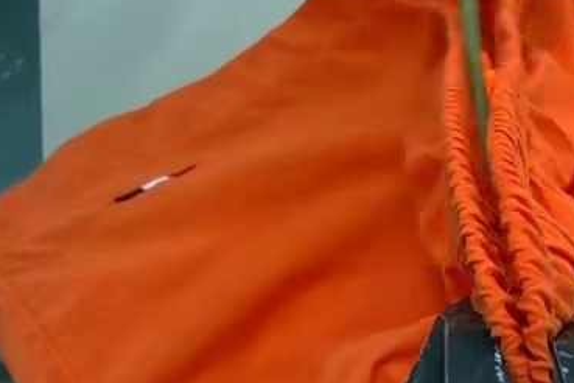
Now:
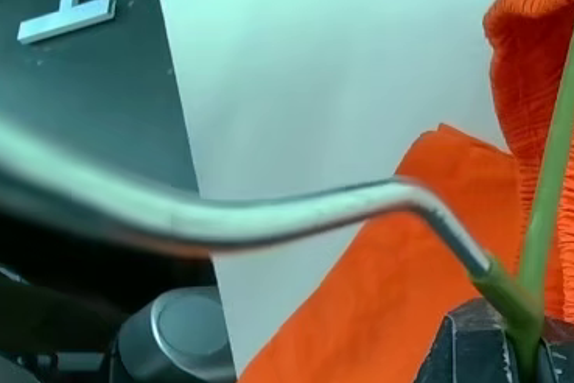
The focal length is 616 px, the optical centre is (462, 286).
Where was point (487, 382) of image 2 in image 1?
on the gripper
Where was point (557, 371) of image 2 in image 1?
on the gripper
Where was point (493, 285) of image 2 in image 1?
moved
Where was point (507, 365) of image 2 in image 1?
on the gripper
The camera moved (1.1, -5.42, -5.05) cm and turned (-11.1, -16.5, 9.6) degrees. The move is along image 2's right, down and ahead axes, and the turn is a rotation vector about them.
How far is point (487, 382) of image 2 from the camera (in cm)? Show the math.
Same point in image 1: it moves with the camera, so can't triangulate
Estimated depth ≈ 6.8 cm
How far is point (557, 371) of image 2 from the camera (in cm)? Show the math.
Same point in image 1: it moves with the camera, so can't triangulate
Estimated depth ≈ 7.0 cm
